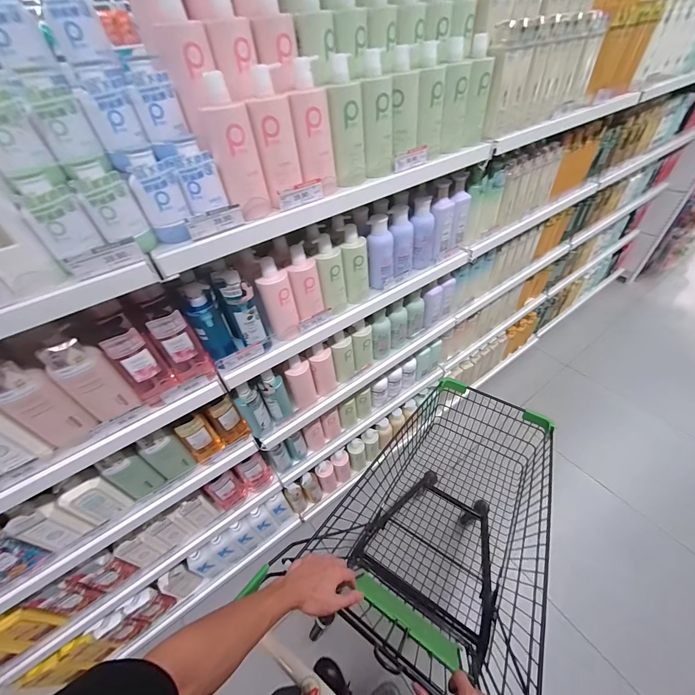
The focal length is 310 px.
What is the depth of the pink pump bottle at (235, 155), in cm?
55.8
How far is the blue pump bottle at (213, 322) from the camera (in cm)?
72.8
